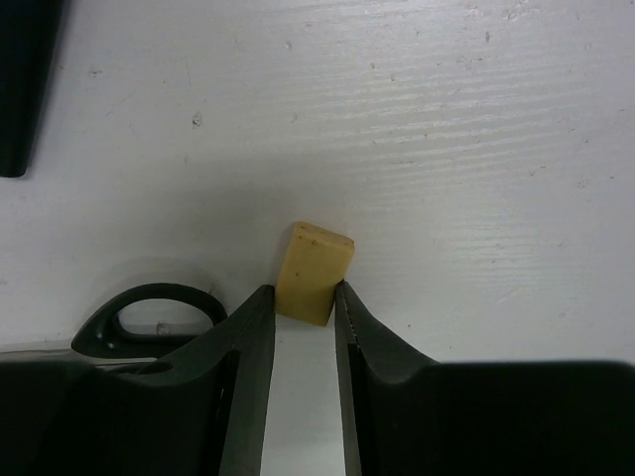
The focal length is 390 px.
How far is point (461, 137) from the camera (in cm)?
12.9
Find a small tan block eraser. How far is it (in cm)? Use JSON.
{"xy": [318, 257], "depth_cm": 13.7}
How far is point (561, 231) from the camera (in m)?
0.142
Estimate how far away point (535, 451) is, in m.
0.029
